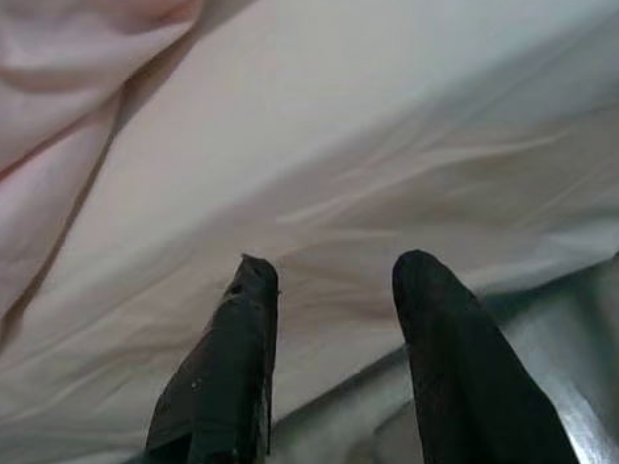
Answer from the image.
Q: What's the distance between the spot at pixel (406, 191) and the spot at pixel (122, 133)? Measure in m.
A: Approx. 0.13 meters.
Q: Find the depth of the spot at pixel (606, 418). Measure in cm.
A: Approx. 54 centimeters.
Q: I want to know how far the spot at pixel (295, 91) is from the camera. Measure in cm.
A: Approx. 24 centimeters.
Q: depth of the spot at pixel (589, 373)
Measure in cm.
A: Approx. 55 centimeters.
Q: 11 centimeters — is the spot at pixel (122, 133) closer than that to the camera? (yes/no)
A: No.
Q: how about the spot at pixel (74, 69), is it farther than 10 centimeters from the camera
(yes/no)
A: Yes.
